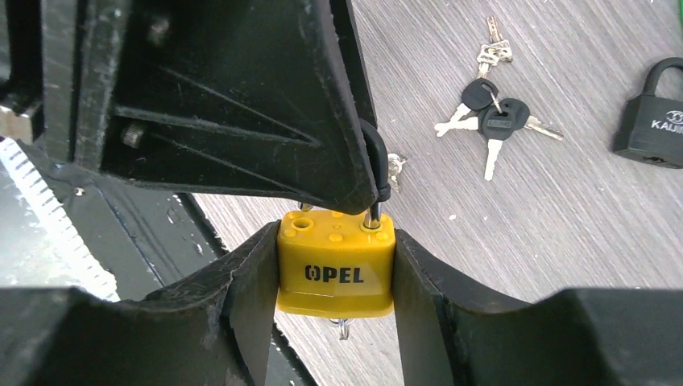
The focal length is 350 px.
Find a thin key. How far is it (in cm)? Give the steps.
Position in the image: (534, 125)
Edges: (527, 121), (563, 134)
Span in the image = sqrt((563 - 527)**2 + (134 - 121)**2) = 38 px
Real span ~ 3.4 cm
Depth = focal length * real span / span in the image = 350 * 3.4 / 38 = 31.3 cm
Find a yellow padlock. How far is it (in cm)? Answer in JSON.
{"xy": [335, 253], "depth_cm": 12.4}
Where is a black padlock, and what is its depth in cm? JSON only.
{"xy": [648, 142], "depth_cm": 27.7}
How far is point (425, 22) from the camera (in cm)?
31.3
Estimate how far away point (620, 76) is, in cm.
30.2
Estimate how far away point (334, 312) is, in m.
0.131
